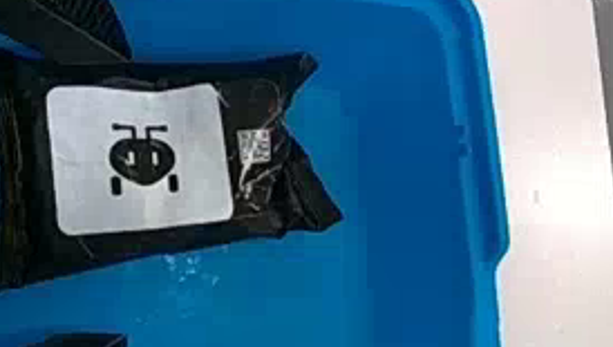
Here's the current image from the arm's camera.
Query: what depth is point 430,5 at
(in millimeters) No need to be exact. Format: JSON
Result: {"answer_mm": 207}
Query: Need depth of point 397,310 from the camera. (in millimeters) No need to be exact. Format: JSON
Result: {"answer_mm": 233}
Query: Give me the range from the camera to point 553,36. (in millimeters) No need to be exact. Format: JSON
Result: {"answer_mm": 342}
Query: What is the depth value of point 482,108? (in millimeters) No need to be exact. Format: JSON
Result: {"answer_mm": 202}
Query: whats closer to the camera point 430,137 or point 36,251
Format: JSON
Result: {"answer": "point 36,251"}
